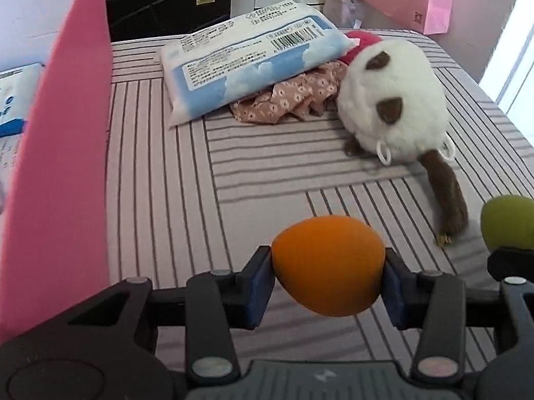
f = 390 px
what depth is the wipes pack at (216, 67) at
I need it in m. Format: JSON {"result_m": 0.265}
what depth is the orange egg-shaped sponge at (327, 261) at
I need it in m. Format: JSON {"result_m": 0.134}
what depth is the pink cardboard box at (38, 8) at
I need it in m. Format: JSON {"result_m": 0.230}
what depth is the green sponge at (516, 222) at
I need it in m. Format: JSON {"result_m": 0.182}
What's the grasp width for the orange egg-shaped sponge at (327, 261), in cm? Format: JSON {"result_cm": 4.2}
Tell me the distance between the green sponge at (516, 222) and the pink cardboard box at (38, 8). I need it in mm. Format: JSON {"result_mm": 372}
